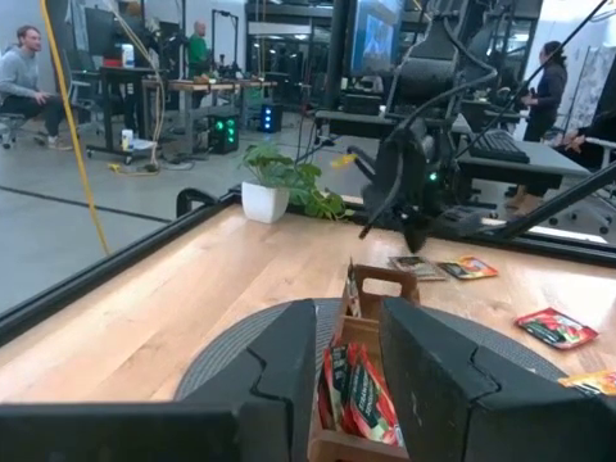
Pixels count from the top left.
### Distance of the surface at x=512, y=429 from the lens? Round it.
5 cm

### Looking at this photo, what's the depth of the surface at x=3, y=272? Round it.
209 cm

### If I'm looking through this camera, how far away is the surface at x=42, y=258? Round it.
228 cm

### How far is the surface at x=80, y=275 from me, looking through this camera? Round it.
48 cm

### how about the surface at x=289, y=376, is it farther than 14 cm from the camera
no

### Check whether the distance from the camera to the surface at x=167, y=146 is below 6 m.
yes

